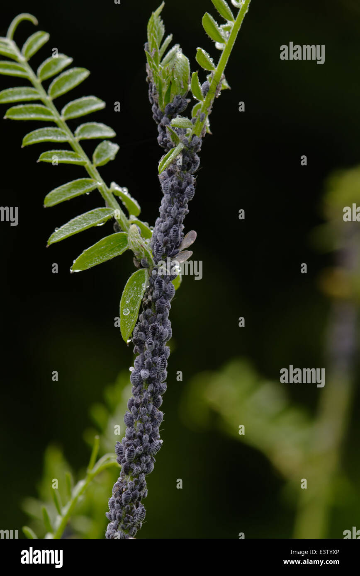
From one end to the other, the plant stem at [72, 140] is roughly 4 cm.
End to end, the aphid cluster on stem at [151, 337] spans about 7 cm.
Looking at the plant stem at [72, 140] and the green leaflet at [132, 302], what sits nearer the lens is the green leaflet.
